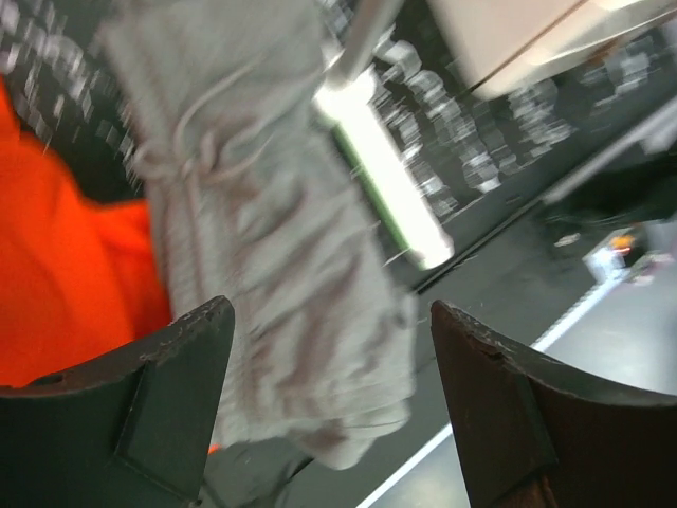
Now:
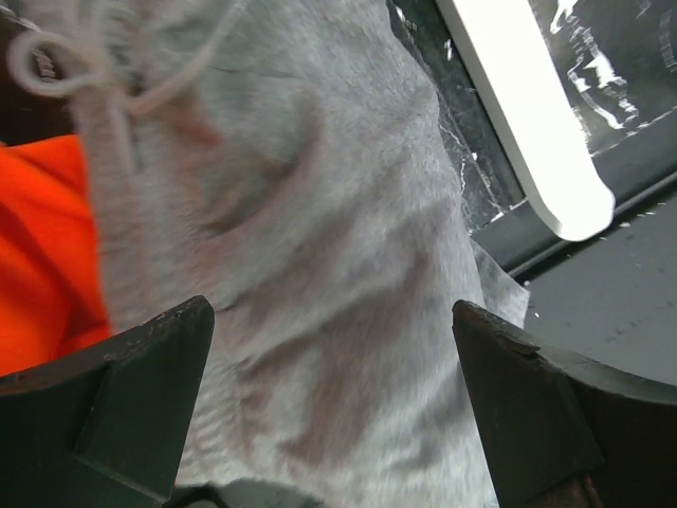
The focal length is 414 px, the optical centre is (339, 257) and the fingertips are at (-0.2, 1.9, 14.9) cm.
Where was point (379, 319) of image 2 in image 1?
[335, 291]
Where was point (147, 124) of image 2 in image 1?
[210, 189]
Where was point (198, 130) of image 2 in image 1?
[245, 191]
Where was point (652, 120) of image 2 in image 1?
[466, 206]
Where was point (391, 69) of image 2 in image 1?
[331, 174]
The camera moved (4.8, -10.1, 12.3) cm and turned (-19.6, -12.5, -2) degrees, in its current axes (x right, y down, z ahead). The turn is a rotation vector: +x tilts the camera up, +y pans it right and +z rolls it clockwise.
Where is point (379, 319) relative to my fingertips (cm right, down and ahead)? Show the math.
Match in image 1: (335, 291)
Lens distortion: small
With the camera's turn undone = (335, 291) rotated by (19.6, 12.5, 2) degrees = (430, 147)
Parallax in y = 147 - 319 = -172 px
Pixels from centre = 147 - 257 = -110 px
Depth = (focal length * move down - pixels from centre * move ahead) / parallax = (414 * (-10.1) - (-110) * 12.3) / (-172) = (-4181.4 - (-1353)) / (-172) = -2828.4 / (-172) = 16.4 cm
Right of the camera = (x - centre x) * depth / focal length = (379 - 339) * 16.4 / 414 = 1.6 cm
Down from the camera = (y - centre y) * depth / focal length = (319 - 257) * 16.4 / 414 = 2.5 cm
From the fingertips = (right, down, depth) - fingertips = (1.6, 2.5, 16.4) - (-0.2, 1.9, 14.9) = (1.8, 0.6, 1.5) cm
Would the fingertips close on that exact spot? maybe
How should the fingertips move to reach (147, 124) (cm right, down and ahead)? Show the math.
Match in image 1: (210, 189)
Lens distortion: small
With the camera's turn undone = (210, 189) rotated by (19.6, 12.5, 2) degrees = (300, 31)
Parallax in x = 300 - 147 = 153 px
Pixels from centre = 300 - 339 = -39 px
Depth = (focal length * move right - pixels from centre * move ahead) / parallax = (414 * 4.8 - (-39) * 12.3) / 153 = (1987.2 - (-479.7)) / 153 = 2466.9 / 153 = 16.1 cm
Right of the camera: about -7.6 cm
Down from the camera: about -5.3 cm
From the fingertips = (right, down, depth) - fingertips = (-7.6, -5.3, 16.1) - (-0.2, 1.9, 14.9) = (-7.4, -7.2, 1.2) cm
Would the fingertips close on that exact spot? no
